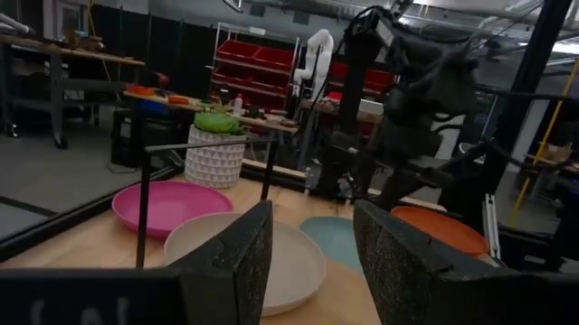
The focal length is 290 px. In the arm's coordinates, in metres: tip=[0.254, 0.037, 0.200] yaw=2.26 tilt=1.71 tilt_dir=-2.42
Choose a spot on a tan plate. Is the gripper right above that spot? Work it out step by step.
Tan plate: pixel (298, 261)
Spot straight below the gripper: below the image
Gap right in the image ~ 0.031 m
Gap up in the image ~ 0.235 m
Image right, in the arm's axes = (cos(yaw), sin(yaw)) = (cos(2.26), sin(2.26)) = (-0.636, 0.772)
Image up, in the arm's axes = (-sin(yaw), cos(yaw)) = (-0.772, -0.636)
Move = gap right * image right + gap up * image up = 0.031 * (-0.636, 0.772) + 0.235 * (-0.772, -0.636) = (-0.201, -0.126) m
New position = tip + move = (0.254, 0.037) + (-0.201, -0.126) = (0.053, -0.089) m
Length of the move = sqrt((-0.201)**2 + (-0.126)**2) = 0.237 m
Lined up (within 0.02 m)? 0.237 >= 0.02, so no
